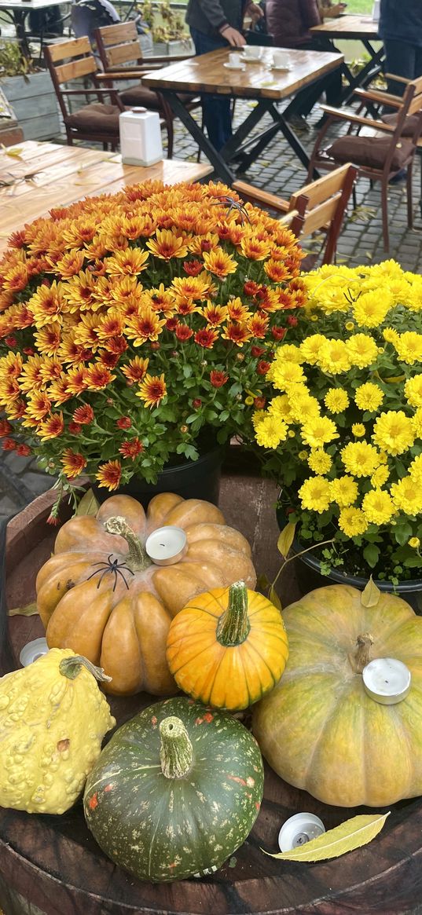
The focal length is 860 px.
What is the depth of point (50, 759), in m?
1.485
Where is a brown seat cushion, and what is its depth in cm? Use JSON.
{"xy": [370, 151], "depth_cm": 396.0}
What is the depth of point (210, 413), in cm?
169.7
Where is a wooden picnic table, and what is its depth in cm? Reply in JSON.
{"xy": [243, 88], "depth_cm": 390.4}
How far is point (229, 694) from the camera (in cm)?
151.4
